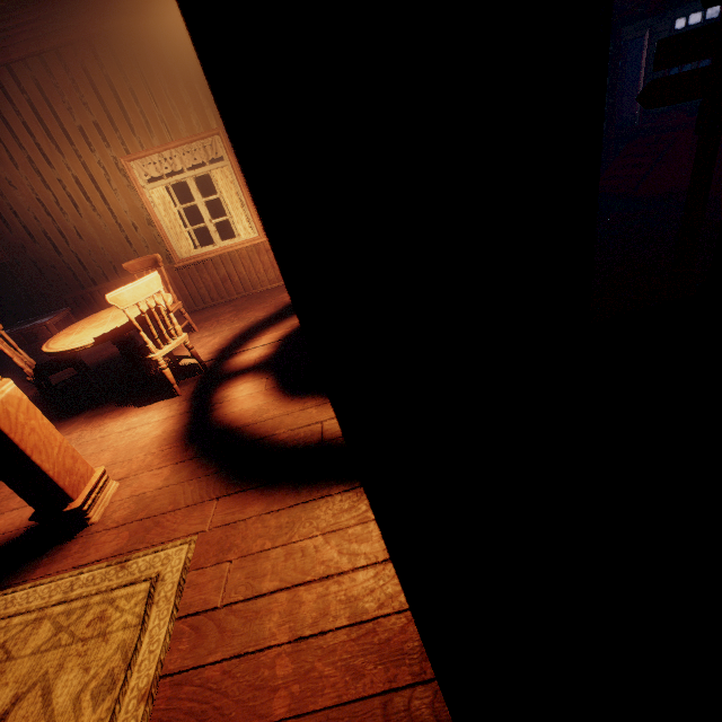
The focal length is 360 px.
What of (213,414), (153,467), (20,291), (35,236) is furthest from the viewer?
(20,291)

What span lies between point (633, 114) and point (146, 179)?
1699 centimetres

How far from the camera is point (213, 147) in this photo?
5.34 metres

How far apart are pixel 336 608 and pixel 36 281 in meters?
7.26

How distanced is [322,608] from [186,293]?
5962mm

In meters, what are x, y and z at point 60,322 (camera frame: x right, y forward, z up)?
(-4.98, 5.98, 0.65)

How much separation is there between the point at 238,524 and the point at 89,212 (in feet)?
19.2

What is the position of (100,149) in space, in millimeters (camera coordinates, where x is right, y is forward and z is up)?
(-3776, 5242, 3072)

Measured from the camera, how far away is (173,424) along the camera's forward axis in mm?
3428

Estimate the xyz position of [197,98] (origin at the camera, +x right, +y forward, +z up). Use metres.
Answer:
(-2.30, 5.09, 3.70)

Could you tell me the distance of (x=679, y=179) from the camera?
877 centimetres

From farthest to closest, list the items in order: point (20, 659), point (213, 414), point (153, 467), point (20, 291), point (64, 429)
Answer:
point (20, 291), point (64, 429), point (213, 414), point (153, 467), point (20, 659)

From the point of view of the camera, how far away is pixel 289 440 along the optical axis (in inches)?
110

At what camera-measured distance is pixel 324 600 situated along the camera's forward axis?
68.1 inches

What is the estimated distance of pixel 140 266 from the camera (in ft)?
16.5

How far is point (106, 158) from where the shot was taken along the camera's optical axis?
5.30m

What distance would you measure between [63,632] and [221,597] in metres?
0.88

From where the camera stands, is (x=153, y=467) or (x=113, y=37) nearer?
(x=153, y=467)

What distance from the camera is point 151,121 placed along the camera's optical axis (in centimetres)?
515

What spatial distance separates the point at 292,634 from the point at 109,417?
3.33 meters

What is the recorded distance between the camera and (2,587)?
2305 millimetres

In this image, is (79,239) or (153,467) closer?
(153,467)

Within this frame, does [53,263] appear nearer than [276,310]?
No
